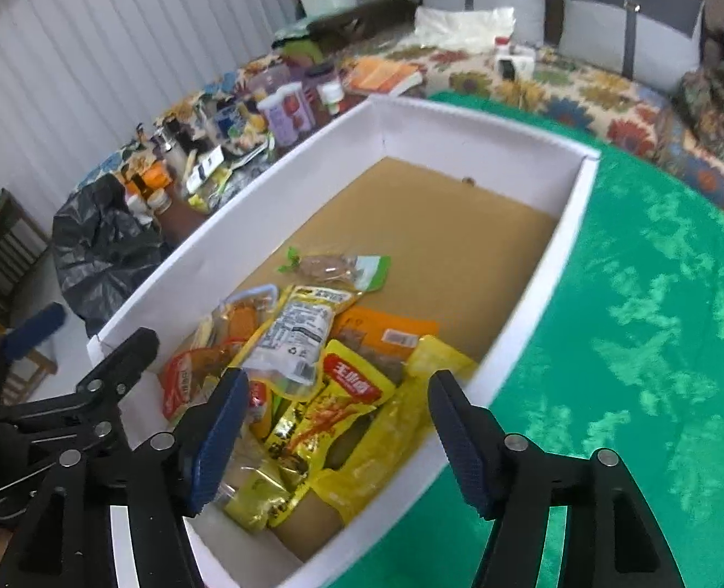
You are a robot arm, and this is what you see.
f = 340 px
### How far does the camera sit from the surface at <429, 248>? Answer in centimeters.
36.3

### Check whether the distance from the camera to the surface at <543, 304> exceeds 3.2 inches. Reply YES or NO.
YES.

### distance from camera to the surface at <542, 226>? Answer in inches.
13.5

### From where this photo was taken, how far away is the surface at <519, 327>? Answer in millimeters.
193

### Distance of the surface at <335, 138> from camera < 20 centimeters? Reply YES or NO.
NO.

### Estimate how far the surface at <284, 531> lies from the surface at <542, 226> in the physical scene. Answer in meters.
0.402

